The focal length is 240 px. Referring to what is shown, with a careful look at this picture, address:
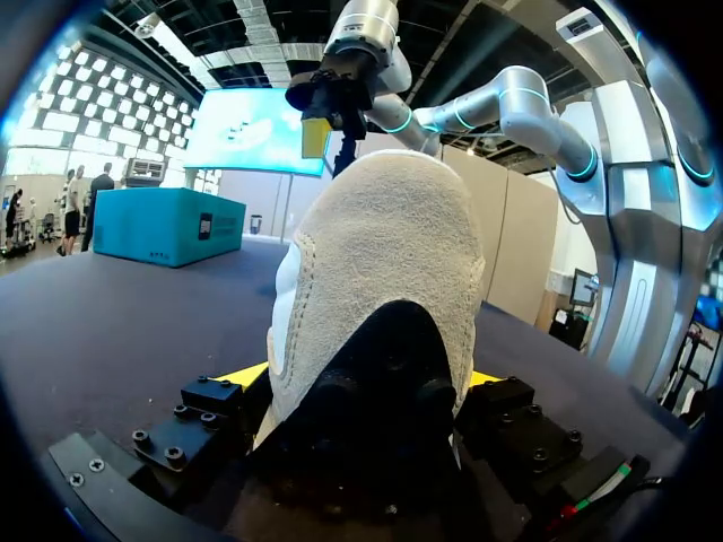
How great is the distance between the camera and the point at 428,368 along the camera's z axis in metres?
0.063

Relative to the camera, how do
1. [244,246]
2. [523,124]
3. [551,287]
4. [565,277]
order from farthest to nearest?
[551,287] → [565,277] → [244,246] → [523,124]

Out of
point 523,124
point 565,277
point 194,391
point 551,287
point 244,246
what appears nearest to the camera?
point 194,391

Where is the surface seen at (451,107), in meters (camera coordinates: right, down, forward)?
(0.265, -0.489, 0.529)

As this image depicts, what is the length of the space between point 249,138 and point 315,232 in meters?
1.682

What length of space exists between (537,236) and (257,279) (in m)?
2.837

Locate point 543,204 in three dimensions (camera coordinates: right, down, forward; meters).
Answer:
(2.114, -0.820, 2.052)

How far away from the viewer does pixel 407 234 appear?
6.7cm

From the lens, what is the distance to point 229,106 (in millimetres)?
1184

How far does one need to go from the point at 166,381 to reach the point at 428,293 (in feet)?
0.497

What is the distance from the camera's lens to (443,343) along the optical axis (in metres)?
0.067

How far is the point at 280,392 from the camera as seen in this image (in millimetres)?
73

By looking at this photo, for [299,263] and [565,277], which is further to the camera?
[565,277]

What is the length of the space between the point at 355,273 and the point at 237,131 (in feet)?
5.740

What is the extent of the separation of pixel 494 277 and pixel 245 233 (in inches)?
97.38

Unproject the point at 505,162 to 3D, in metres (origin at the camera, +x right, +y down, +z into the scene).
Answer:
(2.982, -2.340, 3.816)

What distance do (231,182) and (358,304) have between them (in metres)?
2.653

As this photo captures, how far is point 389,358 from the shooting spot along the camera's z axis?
2.45 inches

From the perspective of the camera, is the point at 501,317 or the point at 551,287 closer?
the point at 501,317

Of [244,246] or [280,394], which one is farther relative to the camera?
[244,246]

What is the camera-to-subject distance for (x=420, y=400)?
0.059m

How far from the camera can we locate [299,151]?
1.371m

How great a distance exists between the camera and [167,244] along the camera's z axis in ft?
1.026
